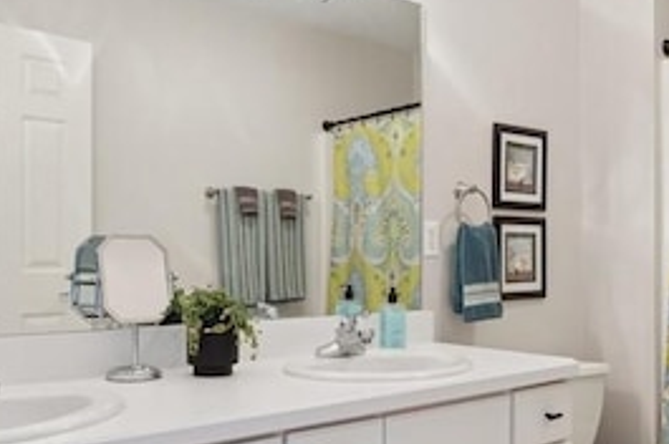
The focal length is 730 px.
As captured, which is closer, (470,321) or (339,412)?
(339,412)

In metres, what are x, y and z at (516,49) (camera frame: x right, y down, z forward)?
(0.67, -0.63, 2.68)

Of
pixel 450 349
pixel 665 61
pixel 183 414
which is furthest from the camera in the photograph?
pixel 665 61

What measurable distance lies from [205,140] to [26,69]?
0.45 m

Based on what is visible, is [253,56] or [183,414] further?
[253,56]

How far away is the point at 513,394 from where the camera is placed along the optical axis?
1763 millimetres

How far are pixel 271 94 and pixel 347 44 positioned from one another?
1.09 ft

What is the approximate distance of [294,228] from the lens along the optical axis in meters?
2.05

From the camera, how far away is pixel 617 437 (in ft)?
9.04

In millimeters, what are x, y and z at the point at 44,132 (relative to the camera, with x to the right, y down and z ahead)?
(-641, -195, 1642)

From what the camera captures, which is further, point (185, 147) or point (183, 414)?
point (185, 147)

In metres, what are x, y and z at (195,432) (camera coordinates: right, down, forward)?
(-0.23, 0.35, 1.20)

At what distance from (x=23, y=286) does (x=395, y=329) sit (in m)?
1.04

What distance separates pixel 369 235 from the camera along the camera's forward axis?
221cm

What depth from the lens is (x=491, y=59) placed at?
258 cm

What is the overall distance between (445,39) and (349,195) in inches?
26.6

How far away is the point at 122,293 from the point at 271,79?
729 mm

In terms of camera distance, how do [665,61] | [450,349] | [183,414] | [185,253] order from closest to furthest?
[183,414], [185,253], [450,349], [665,61]

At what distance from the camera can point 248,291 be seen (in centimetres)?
195

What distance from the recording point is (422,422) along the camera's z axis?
1.56m

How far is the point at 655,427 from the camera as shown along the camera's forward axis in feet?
8.67

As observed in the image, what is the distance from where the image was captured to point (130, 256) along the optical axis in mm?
1719

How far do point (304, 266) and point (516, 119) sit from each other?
3.53 feet
